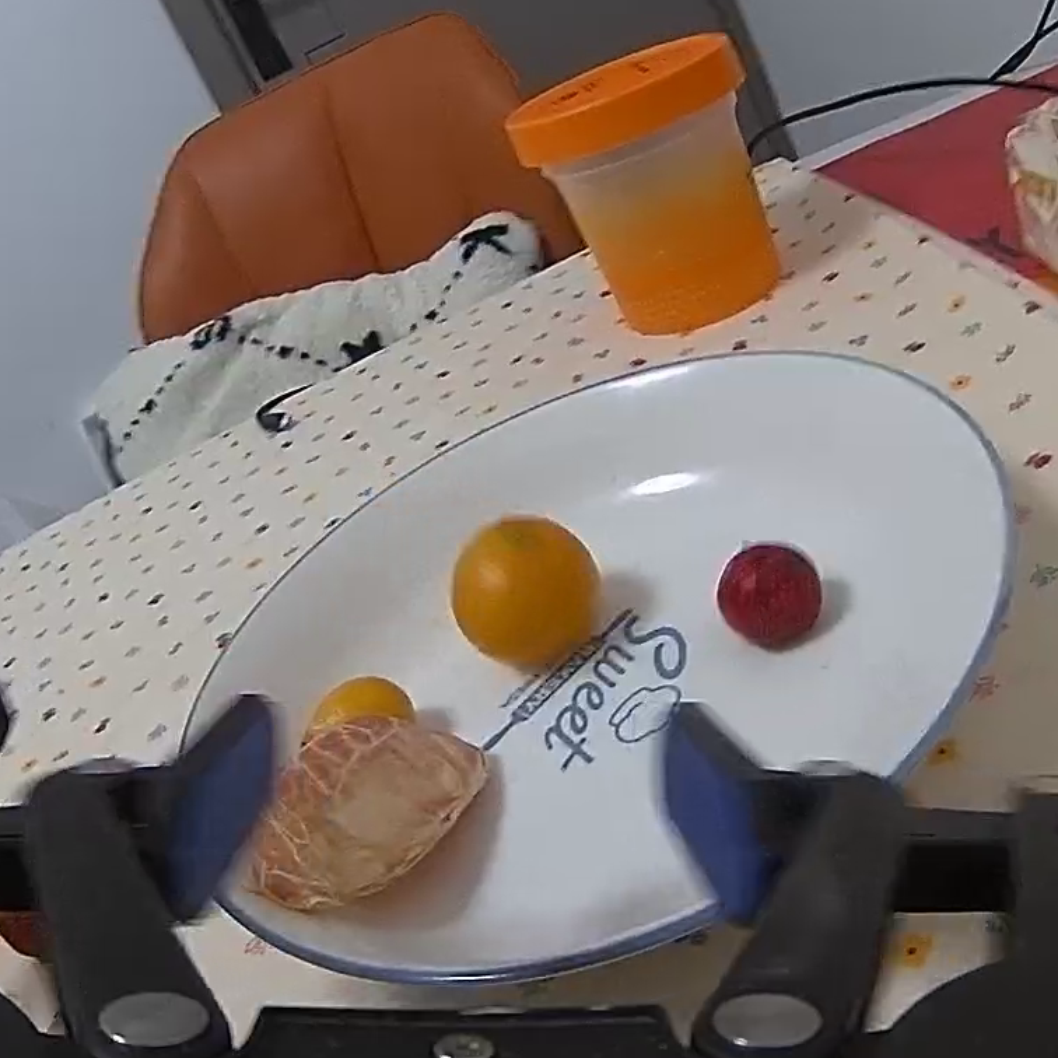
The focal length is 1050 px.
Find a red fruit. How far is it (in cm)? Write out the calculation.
Location: (771, 589)
Endpoints: (747, 640), (793, 549)
Size in pixels = √((793 − 747)² + (640 − 549)²) = 102 px
True size ≈ 2.3 cm
Distance from the camera = focal length × true size / size in pixels = 1050 × 2.3 / 102 = 23.7 cm
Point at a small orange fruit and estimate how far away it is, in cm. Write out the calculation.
Location: (522, 582)
Endpoints: (516, 666), (532, 518)
Size in pixels = √((532 − 516)² + (666 − 518)²) = 149 px
True size ≈ 3.8 cm
Distance from the camera = focal length × true size / size in pixels = 1050 × 3.8 / 149 = 26.8 cm
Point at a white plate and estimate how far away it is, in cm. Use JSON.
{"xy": [850, 462], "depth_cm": 25.5}
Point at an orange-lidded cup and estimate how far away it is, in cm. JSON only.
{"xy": [640, 140], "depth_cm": 38.9}
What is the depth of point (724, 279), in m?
0.420
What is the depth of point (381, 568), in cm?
31.4
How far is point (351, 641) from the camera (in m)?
0.299
